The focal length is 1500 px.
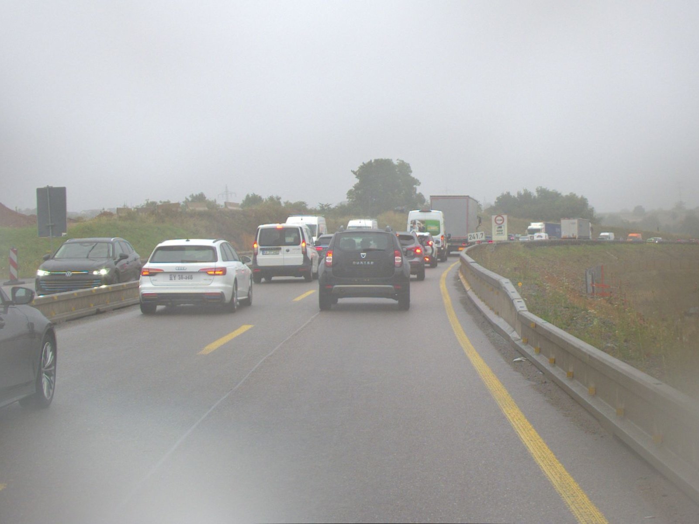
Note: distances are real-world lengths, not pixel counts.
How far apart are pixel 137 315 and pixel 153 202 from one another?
2057 millimetres

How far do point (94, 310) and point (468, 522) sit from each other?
2006 cm

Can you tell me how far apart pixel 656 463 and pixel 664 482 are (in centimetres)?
139

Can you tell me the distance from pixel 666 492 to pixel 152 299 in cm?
1994

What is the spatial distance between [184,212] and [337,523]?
19.6m

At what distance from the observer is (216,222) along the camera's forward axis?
2732 centimetres

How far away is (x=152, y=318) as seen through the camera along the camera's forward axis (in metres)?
27.2

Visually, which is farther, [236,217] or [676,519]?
[236,217]

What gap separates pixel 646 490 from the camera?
8.94 metres

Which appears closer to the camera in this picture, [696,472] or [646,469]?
[696,472]

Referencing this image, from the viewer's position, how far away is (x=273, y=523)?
26.5 ft

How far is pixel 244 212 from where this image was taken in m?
27.3

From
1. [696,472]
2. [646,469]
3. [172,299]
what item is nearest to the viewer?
[696,472]

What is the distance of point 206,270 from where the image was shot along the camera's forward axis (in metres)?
27.2

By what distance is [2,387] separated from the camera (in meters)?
8.86

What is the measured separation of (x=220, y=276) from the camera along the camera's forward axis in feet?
89.3

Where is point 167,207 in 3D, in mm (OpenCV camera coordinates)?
(-3308, -987, 27203)

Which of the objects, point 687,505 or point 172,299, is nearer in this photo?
point 687,505

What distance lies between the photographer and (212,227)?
89.5 feet

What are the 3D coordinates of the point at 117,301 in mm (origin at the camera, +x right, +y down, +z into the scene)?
(-4613, 786, 29885)

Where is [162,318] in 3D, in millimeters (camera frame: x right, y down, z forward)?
(-3389, 1029, 27169)

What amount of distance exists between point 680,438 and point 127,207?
19.1 metres

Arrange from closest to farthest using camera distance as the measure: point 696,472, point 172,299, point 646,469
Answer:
point 696,472, point 646,469, point 172,299
